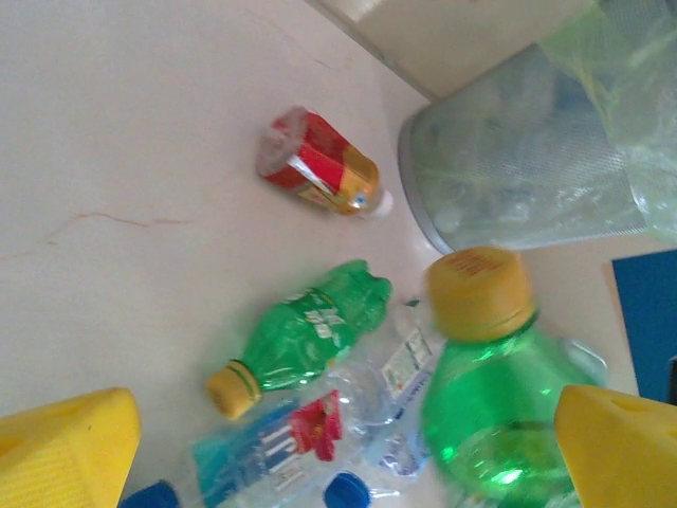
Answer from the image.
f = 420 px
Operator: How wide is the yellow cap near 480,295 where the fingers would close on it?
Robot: 3 cm
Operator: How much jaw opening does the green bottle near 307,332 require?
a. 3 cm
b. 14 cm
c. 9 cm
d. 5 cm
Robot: d
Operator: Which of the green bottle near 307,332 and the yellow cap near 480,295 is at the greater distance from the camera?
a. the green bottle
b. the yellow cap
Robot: a
